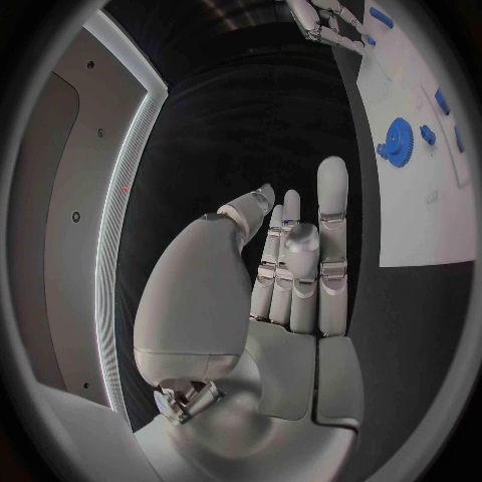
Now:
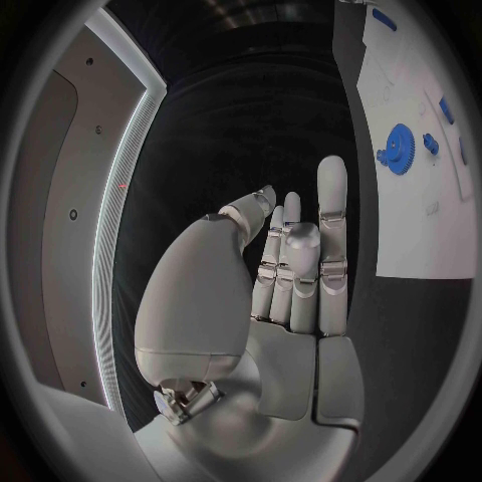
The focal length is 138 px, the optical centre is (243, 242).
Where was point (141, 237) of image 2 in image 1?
[143, 238]
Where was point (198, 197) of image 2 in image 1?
[200, 197]
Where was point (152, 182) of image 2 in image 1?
[154, 183]
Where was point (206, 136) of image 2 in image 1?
[208, 137]
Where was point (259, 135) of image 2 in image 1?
[260, 135]
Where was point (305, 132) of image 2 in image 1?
[306, 132]
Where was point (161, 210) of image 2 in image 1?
[163, 211]
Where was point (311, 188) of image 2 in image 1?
[313, 187]
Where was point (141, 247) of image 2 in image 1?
[143, 248]
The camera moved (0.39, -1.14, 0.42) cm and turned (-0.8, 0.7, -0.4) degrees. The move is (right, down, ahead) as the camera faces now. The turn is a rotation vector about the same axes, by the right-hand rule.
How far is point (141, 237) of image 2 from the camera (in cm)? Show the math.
In image 1: (143, 238)
Lens distortion: too large to triangulate
Depth ≈ 88.3 cm
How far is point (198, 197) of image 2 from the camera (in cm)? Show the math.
In image 1: (200, 197)
Lens distortion: too large to triangulate
Depth ≈ 72.0 cm
